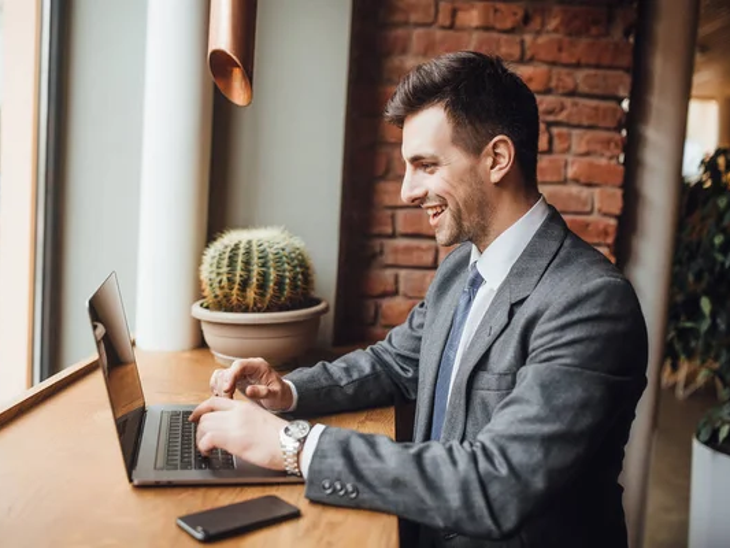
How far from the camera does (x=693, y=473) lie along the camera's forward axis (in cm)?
280

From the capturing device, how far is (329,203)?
2185mm

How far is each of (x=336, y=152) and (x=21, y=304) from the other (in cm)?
103

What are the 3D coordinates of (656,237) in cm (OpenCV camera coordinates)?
(93, -12, 234)

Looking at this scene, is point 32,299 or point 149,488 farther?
point 32,299

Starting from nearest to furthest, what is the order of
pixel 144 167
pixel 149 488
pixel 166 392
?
pixel 149 488 → pixel 166 392 → pixel 144 167

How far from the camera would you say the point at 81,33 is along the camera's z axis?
2.16m

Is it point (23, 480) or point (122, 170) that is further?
point (122, 170)

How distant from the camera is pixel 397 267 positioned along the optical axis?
2294 mm

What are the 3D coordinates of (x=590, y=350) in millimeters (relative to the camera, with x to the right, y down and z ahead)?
(345, 116, 1124)

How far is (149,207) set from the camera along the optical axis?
2.05 m

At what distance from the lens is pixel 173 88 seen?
203 centimetres

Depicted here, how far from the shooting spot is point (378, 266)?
7.54 ft

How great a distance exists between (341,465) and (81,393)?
0.77 metres

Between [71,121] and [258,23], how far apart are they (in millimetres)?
630

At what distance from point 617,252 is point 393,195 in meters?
0.76

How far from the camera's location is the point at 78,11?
2157 mm

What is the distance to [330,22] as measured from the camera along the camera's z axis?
2.13 m

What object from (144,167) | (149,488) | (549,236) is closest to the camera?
(149,488)

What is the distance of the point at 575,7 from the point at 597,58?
16cm

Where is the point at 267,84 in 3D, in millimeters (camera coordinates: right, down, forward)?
(-287, -559, 2159)

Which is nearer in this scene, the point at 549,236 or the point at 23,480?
the point at 23,480

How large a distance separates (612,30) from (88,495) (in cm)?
194
